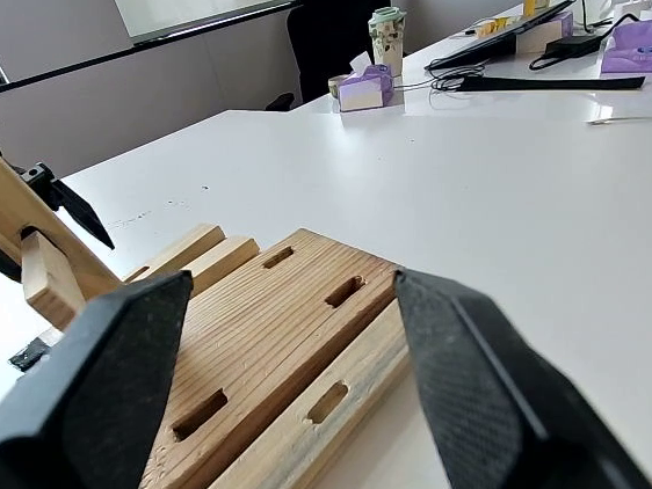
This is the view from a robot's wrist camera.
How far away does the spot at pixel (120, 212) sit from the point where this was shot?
0.552 m
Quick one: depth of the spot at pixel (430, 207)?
0.387 m
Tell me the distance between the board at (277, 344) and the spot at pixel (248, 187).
0.355 m
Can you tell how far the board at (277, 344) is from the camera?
0.230 m
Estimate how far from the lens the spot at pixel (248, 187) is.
0.537 m
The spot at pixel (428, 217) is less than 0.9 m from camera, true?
Yep
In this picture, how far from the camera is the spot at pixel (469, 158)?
0.465 m
